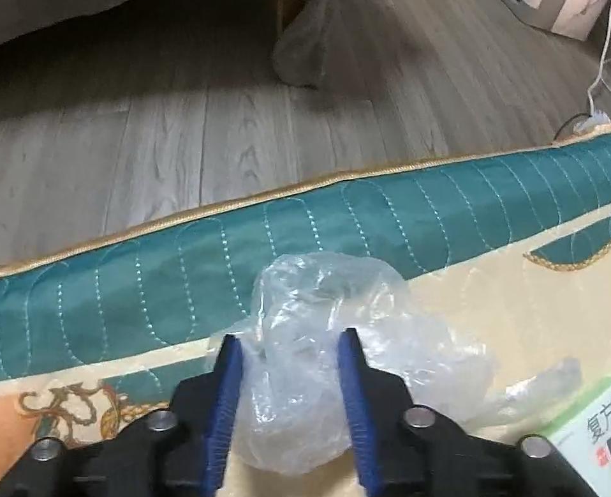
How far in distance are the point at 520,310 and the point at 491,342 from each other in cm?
2.3

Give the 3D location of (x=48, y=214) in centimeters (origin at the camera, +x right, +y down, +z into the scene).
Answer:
(-33.1, -4.4, 42.7)

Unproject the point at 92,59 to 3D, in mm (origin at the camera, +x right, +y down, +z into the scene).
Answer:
(-370, -330, 555)

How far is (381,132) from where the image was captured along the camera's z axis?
51.1 centimetres

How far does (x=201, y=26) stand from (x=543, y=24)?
2.553ft

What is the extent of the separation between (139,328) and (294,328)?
6.8 cm

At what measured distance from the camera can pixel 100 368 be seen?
13.6cm

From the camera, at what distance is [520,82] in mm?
601

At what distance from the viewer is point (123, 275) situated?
5.95 inches

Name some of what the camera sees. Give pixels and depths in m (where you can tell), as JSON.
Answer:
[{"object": "patterned table cover", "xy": [165, 267], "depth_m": 0.154}, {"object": "crumpled clear plastic bag", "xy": [324, 338]}]

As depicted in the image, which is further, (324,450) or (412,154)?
(412,154)

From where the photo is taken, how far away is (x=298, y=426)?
0.106m

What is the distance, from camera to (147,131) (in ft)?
1.604

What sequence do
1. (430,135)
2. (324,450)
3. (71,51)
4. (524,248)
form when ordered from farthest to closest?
1. (71,51)
2. (430,135)
3. (524,248)
4. (324,450)

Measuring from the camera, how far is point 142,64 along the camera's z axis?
1.806 ft

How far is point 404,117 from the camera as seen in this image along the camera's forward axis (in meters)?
0.527

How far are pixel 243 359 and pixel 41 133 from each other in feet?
1.876

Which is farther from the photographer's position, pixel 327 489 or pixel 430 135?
pixel 430 135
